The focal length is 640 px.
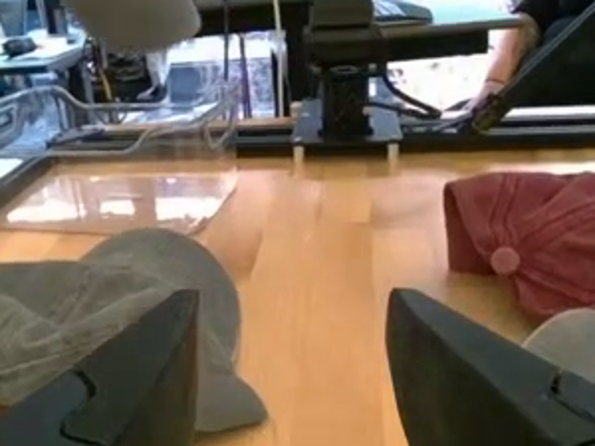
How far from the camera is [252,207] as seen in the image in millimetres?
628

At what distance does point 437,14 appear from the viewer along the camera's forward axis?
1270 millimetres

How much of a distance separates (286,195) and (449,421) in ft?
1.883

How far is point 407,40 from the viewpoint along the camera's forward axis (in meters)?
1.166

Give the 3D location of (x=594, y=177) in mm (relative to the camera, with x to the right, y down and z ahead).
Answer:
(191, -30, 434)

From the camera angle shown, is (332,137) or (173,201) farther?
(332,137)

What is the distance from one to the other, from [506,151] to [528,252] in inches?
12.68

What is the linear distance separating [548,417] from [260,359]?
345 millimetres

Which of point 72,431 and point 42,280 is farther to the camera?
point 42,280

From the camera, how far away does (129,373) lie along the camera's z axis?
7.4 cm

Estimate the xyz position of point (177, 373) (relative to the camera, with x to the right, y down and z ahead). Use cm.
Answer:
(-1.4, 1.8, 7.5)

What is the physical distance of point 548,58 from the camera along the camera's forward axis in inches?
27.25

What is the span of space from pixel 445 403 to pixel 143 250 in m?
0.394

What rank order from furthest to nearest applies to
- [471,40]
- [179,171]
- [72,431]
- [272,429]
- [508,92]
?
[471,40], [508,92], [179,171], [272,429], [72,431]

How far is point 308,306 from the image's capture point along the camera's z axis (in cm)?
45.6

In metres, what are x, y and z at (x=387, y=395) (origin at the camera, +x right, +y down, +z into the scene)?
(0.049, 0.096, 0.365)

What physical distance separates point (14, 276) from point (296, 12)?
2.899ft

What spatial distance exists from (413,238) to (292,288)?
125 millimetres

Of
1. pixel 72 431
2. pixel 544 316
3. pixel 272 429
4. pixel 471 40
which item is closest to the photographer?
pixel 72 431

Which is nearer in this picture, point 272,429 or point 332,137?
point 272,429

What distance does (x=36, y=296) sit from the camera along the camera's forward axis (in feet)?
1.147

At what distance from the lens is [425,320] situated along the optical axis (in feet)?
0.300

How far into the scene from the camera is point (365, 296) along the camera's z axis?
465 mm
